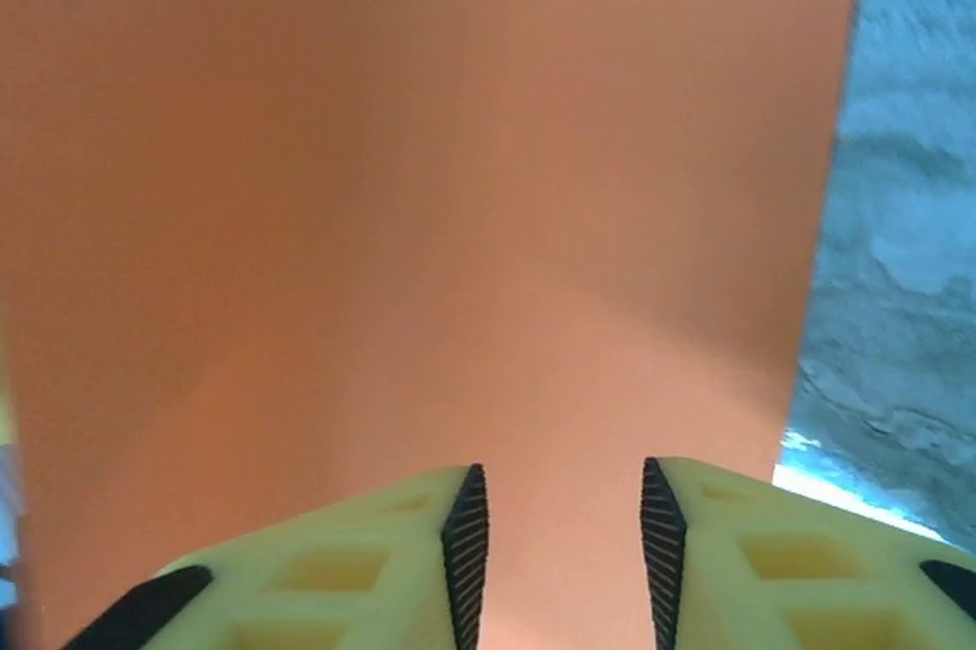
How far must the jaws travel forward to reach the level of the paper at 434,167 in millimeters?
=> 66 millimeters
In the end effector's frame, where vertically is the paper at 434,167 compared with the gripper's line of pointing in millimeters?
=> up 24 millimeters
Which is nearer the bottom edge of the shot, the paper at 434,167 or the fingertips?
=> the fingertips
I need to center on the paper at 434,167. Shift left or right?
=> left
